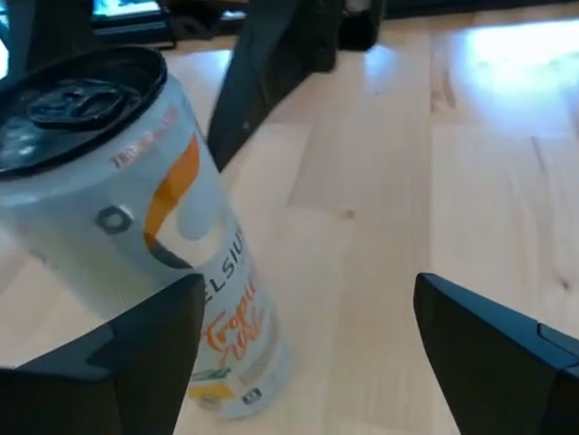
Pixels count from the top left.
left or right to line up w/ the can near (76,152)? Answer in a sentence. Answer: To reach the can, the hand has to go left.
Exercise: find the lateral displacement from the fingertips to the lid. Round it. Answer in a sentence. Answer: For the fingers to line up with the lid, the hand should shift 0.06 meters left.
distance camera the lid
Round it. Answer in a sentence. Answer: The lid sits 0.09 meters from the camera.
